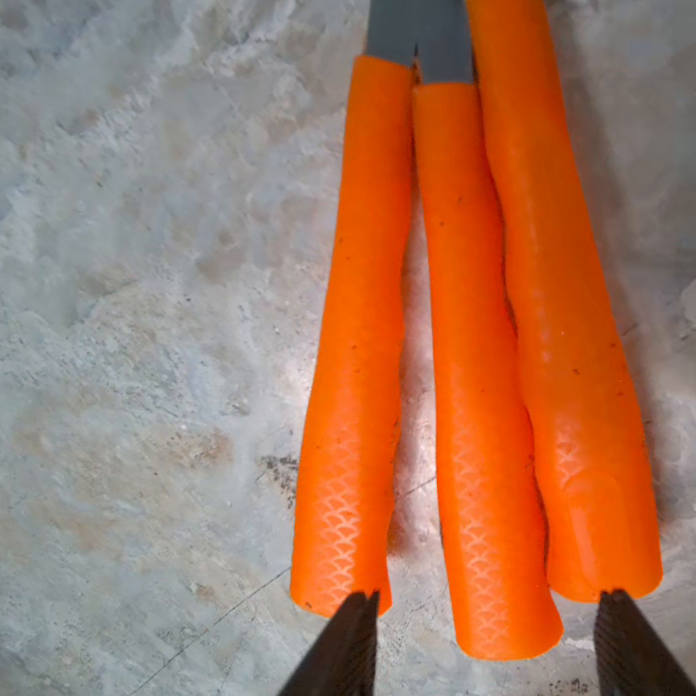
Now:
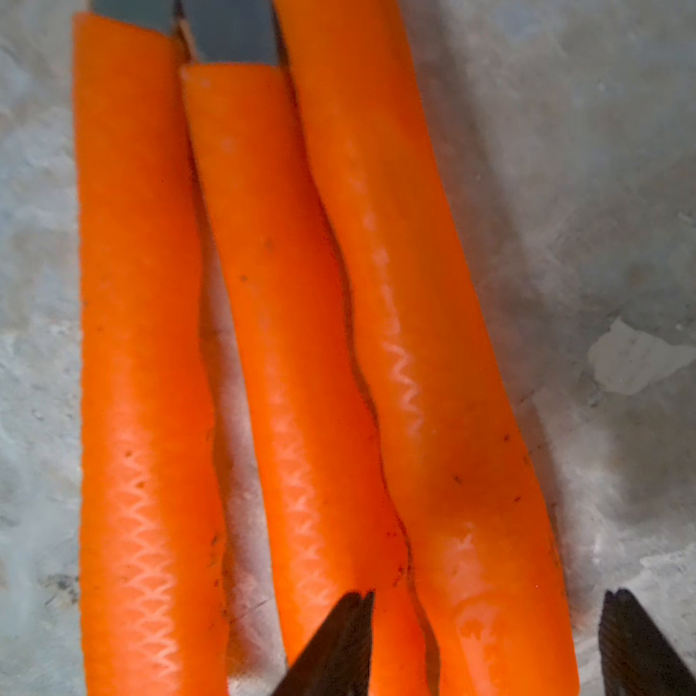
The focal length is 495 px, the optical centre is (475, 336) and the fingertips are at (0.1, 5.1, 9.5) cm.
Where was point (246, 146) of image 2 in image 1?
[448, 135]
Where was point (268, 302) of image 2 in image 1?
[454, 241]
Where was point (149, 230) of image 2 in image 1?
[383, 193]
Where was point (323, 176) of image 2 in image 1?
[495, 157]
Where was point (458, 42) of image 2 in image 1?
[595, 65]
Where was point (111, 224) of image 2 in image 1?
[361, 187]
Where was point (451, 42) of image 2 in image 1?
[590, 65]
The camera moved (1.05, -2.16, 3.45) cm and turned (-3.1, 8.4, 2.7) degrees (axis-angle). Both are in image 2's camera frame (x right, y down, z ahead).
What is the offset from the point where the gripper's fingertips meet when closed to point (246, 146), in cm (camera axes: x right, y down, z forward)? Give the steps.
Match in image 1: (448, 135)
Lens distortion: small
Without the rotation = (448, 135) rotated by (3.1, -8.4, -2.7) degrees = (362, 102)
Parallax in x = 362 - 246 = 116 px
Pixels from centre = 362 - 475 = -113 px
Depth = (focal length * move right - pixels from centre * move ahead) / parallax = (495 * 1.05 - (-113) * 3.45) / 116 = (519.75 - (-389.85)) / 116 = 909.6 / 116 = 7.8 cm
Right of the camera: about -3.6 cm
Down from the camera: about -2.8 cm
From the fingertips = (right, down, depth) - fingertips = (-3.6, -2.8, 7.8) - (0.1, 5.1, 9.5) = (-3.7, -7.9, -1.7) cm
Is that point where the fingertips would close? no
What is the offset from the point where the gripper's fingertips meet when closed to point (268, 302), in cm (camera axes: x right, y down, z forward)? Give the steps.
Match in image 1: (454, 241)
Lens distortion: small
Without the rotation = (454, 241) rotated by (3.1, -8.4, -2.7) degrees = (374, 214)
Parallax in x = 374 - 268 = 106 px
Pixels from centre = 374 - 475 = -101 px
Depth = (focal length * move right - pixels from centre * move ahead) / parallax = (495 * 1.05 - (-101) * 3.45) / 106 = (519.75 - (-348.45)) / 106 = 868.2 / 106 = 8.2 cm
Right of the camera = (x - centre x) * depth / focal length = (268 - 475) * 8.2 / 495 = -3.4 cm
Down from the camera = (y - centre y) * depth / focal length = (302 - 336) * 8.2 / 495 = -0.6 cm
From the fingertips = (right, down, depth) - fingertips = (-3.4, -0.6, 8.2) - (0.1, 5.1, 9.5) = (-3.5, -5.7, -1.3) cm
Is that point where the fingertips would close? no
